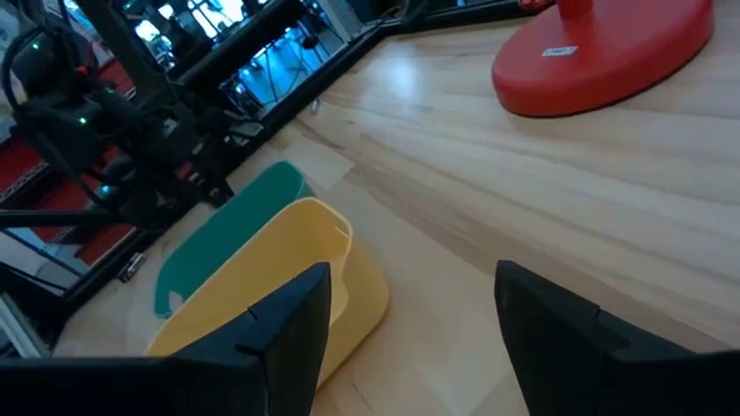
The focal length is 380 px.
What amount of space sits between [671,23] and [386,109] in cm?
28.3

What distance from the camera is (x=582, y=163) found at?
0.232 metres

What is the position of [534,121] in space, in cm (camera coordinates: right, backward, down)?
(12.3, -28.5, -6.7)

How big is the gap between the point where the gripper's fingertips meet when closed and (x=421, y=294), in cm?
12.9

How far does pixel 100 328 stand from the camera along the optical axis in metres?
0.492

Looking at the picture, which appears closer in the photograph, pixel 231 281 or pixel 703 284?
pixel 703 284

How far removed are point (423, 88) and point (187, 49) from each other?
0.771m

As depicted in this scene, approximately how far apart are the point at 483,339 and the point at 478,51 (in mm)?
349

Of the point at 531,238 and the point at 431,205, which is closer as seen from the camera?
the point at 531,238

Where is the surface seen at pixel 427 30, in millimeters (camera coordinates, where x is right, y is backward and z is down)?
(83, -579, -277)

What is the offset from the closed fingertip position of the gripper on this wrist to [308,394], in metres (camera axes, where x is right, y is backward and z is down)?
(-0.025, 0.027, 0.022)

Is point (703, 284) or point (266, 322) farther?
point (703, 284)

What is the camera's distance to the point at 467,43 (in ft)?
1.512

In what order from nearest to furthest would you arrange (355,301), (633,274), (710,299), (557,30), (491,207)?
1. (710,299)
2. (633,274)
3. (355,301)
4. (491,207)
5. (557,30)

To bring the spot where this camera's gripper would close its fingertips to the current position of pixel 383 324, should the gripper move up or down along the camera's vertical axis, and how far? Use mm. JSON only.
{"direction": "down", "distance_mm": 52}

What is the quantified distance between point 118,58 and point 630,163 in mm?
650

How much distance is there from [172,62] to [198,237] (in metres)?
0.761

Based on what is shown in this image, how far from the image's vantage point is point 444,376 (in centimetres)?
18.8

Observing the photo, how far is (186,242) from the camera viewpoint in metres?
0.343

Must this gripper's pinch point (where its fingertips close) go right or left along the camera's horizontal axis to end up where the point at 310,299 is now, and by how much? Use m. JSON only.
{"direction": "left", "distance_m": 0.024}

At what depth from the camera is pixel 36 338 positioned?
0.528m

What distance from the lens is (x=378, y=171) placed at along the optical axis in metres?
0.366

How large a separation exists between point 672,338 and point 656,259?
38 millimetres

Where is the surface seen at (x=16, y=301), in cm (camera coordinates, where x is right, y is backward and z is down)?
(-52.6, -55.0, 13.4)

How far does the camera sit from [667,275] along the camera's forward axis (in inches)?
6.39

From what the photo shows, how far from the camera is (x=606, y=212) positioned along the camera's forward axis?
20.0 centimetres

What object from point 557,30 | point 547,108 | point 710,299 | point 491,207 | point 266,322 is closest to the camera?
point 266,322
